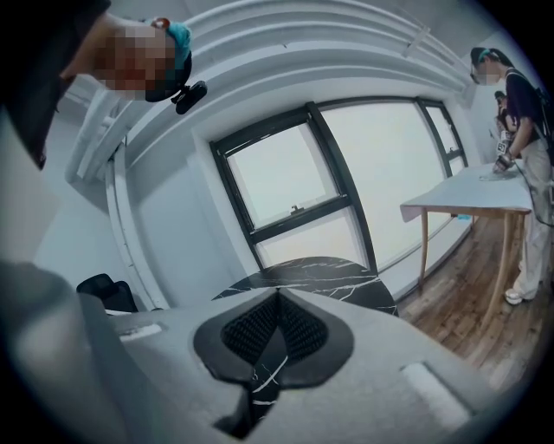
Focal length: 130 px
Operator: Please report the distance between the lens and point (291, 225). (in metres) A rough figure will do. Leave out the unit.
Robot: 1.04
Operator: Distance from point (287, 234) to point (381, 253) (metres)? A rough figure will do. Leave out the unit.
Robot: 0.97
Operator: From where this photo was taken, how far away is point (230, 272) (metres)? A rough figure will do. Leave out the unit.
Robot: 0.78
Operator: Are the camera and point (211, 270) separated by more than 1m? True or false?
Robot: false
